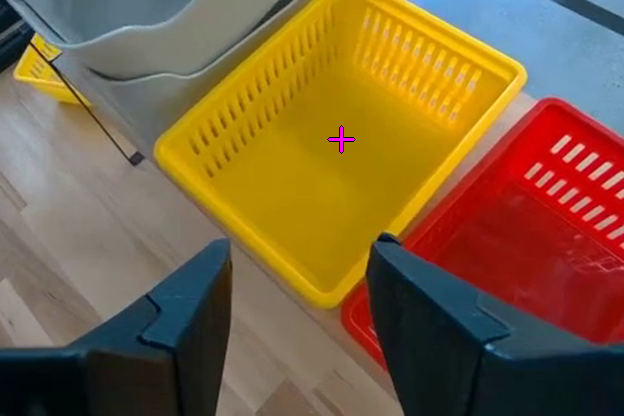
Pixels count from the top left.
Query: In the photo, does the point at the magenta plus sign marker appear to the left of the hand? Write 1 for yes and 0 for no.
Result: 0
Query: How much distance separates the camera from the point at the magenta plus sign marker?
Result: 11.1 inches from the camera.
